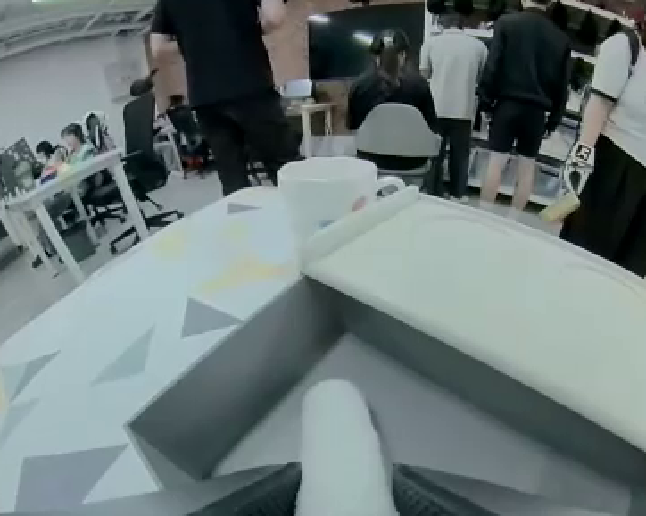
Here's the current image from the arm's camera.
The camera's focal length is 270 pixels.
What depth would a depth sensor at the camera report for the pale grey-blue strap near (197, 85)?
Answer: There isn't a pale grey-blue strap in this view.
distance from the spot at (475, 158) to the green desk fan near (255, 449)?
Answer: I can't see the green desk fan here.
Report the depth value at the open grey box near (220, 395).
Answer: Approximately 5 inches.
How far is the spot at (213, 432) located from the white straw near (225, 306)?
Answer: I can't find the white straw in this picture.
Estimate the depth separation of the spot at (529, 204) relative to the spot at (348, 241).
Answer: Approximately 83 inches.
Estimate depth: the spot at (243, 461).
Answer: Approximately 5 inches.
